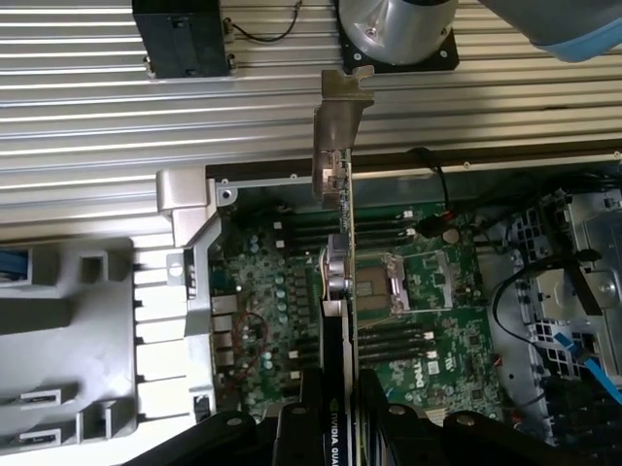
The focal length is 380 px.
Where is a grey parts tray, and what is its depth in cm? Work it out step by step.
Location: (68, 359)
Opposite edges: (63, 243), (68, 444)
Apparent size = √((68 - 63)² + (444 - 243)²) = 201 px
Physical size ≈ 20.2 cm
Depth = focal length × physical size / apparent size = 380 × 20.2 / 201 = 38.2 cm
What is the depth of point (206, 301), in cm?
27.3
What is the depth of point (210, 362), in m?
0.253
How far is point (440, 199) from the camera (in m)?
0.444
